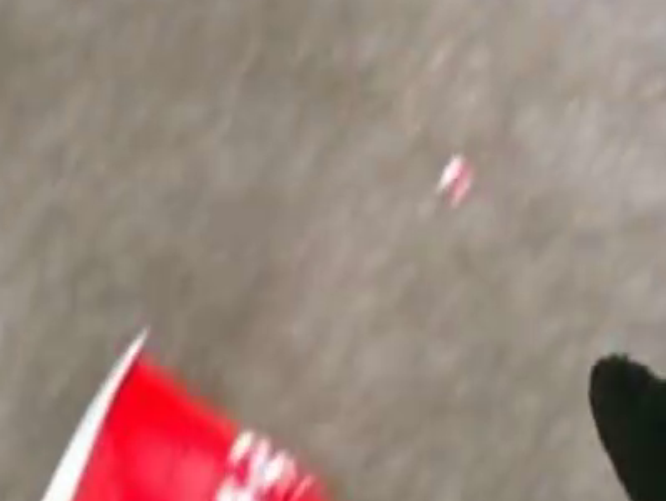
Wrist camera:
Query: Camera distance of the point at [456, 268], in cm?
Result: Approximately 24.4 cm
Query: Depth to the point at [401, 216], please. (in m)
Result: Approximately 0.252 m
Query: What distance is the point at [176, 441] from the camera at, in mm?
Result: Approximately 196 mm
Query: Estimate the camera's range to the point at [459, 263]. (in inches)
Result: Approximately 9.6 in
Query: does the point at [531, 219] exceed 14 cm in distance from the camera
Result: Yes
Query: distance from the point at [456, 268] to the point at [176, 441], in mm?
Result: Approximately 93 mm
